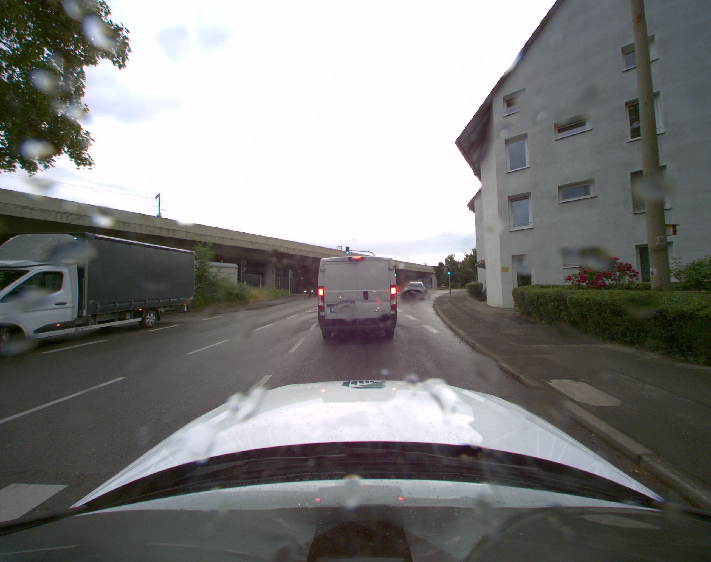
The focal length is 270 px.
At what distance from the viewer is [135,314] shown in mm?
10307

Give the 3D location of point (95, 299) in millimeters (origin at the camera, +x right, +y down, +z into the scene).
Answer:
(-8183, 610, 8198)

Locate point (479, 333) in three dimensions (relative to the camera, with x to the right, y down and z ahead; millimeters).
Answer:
(3215, 1441, 7160)

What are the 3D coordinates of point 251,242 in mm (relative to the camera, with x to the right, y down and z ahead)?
(-13049, -4288, 31715)

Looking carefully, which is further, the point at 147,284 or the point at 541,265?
the point at 541,265

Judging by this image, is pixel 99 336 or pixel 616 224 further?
pixel 616 224

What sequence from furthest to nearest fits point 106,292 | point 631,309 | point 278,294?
point 278,294
point 106,292
point 631,309

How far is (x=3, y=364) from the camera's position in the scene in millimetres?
6097

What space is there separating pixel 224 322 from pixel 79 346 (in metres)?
4.69

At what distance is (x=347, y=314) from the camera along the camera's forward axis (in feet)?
22.2

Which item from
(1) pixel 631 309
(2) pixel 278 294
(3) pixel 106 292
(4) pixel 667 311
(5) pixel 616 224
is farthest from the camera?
(2) pixel 278 294

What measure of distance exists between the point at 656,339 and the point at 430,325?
218 inches

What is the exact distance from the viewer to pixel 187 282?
12.4 meters

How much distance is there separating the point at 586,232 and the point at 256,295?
2225 centimetres

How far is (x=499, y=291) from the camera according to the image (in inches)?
503

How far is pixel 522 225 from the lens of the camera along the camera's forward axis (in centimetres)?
1217

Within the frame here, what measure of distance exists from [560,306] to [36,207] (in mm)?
31693

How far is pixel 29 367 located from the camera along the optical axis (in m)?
6.71

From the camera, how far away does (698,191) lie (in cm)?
894

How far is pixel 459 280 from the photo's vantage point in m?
77.2

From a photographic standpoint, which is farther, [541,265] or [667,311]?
[541,265]

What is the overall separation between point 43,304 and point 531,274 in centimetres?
1667

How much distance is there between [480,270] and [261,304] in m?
20.4
